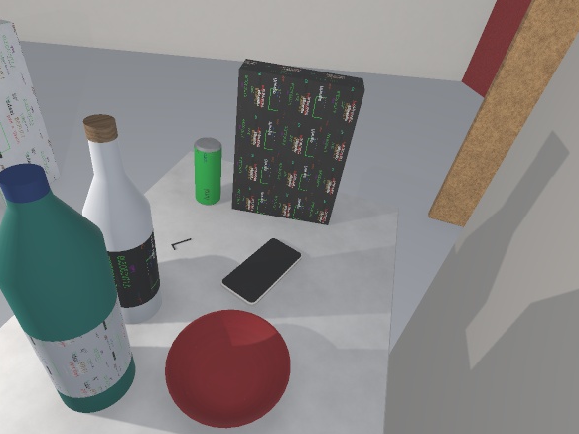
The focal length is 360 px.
<question>Does the box seen at (292, 139) lie beyond 40 cm of the camera?
A: No B: Yes</question>
<answer>B</answer>
<question>Give the depth of the can seen at (208, 170) relative to the camera.
A: 70.4 cm B: 104.3 cm</question>
<answer>A</answer>
<question>Depth to pixel (272, 359), please.
A: 50.1 cm B: 82.8 cm</question>
<answer>A</answer>
<question>How far away from the viewer does the bowl seen at (227, 368) sit?
A: 49.5 cm B: 106.8 cm</question>
<answer>A</answer>
<question>Give the 3D distance separating the bottle seen at (122, 222) and the bowl seen at (227, 368).
A: 24.0 cm B: 34.7 cm</question>
<answer>A</answer>
<question>How far is pixel (29, 362) from me, looking through this camera?
A: 46.7 cm B: 92.8 cm</question>
<answer>A</answer>
<question>Give an estimate of the distance between the can seen at (208, 170) and the box seen at (292, 139).
A: 17.8 cm B: 9.0 cm C: 12.6 cm D: 6.4 cm</question>
<answer>A</answer>
<question>How far off is pixel (300, 369) from whoever took this picture?
A: 51.3 cm B: 27.3 cm</question>
<answer>A</answer>
